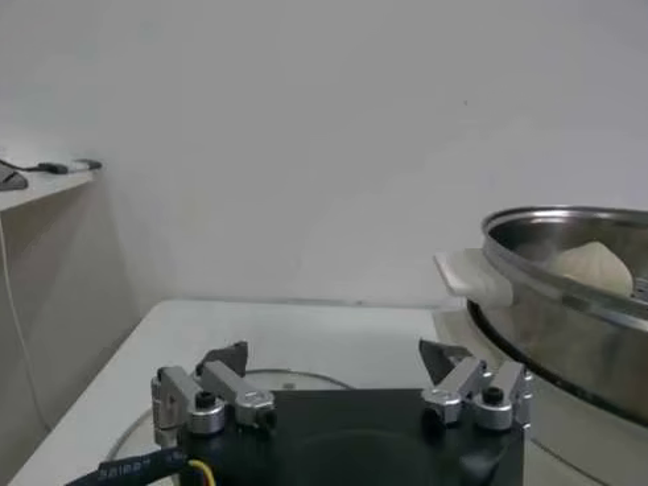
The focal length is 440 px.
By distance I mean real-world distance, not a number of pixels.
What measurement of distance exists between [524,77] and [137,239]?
0.63 metres

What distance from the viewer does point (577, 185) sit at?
66.2 centimetres

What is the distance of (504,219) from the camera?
420 millimetres

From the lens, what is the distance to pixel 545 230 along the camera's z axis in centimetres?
45.2

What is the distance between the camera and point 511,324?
316mm

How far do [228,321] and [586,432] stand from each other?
0.48 metres

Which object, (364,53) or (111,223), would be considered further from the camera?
(111,223)

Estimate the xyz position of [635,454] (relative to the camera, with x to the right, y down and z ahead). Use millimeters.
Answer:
(182, 124, 255)

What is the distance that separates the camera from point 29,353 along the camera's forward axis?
0.75m

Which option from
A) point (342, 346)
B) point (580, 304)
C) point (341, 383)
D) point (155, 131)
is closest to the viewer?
point (580, 304)

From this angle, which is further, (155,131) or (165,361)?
(155,131)

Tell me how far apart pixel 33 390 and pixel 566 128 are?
933 mm

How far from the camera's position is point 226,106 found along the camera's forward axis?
631mm

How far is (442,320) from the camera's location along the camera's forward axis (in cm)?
39.5

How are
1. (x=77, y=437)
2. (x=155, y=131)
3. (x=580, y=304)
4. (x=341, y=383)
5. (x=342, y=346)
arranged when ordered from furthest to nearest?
(x=155, y=131), (x=342, y=346), (x=341, y=383), (x=77, y=437), (x=580, y=304)

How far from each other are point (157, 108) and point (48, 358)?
19.32 inches

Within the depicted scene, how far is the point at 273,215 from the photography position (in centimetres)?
68.0

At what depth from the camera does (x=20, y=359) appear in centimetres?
74.7

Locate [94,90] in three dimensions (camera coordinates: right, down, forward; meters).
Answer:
(-0.338, -0.224, 0.625)

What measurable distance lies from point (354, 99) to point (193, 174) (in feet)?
0.88

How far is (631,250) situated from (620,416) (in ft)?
0.90

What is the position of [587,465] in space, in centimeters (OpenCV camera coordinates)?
(16.8, 14.2, 27.7)
